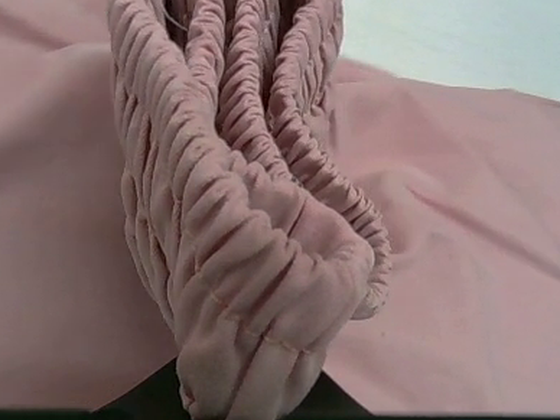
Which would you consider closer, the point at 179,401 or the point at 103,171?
the point at 179,401

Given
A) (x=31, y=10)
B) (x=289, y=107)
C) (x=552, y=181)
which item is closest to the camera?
(x=289, y=107)

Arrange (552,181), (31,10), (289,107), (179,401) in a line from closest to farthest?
(179,401)
(289,107)
(31,10)
(552,181)

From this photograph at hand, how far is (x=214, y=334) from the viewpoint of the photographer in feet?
0.288

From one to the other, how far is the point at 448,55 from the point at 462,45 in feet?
0.040

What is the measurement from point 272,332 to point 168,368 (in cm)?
2.2

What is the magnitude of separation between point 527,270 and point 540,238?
22 mm

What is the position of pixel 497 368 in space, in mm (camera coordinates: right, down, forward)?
(125, 92, 320)

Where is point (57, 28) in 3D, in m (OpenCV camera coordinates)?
(-0.087, -0.070, 0.223)

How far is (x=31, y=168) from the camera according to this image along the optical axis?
8.49 inches

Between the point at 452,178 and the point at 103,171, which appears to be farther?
the point at 452,178

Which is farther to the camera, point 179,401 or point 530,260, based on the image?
point 530,260

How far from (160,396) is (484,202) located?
0.270 meters

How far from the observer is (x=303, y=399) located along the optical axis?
84 mm

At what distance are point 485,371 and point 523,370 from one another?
0.029 meters

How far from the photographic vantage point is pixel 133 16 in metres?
0.110

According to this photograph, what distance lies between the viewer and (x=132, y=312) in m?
0.226

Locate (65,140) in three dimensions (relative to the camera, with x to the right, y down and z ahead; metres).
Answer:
(-0.082, -0.026, 0.219)

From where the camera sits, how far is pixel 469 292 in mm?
313

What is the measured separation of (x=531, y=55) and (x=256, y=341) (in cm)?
32.2

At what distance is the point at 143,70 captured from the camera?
0.106 meters

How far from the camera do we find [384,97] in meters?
0.297

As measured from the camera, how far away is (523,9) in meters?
0.342
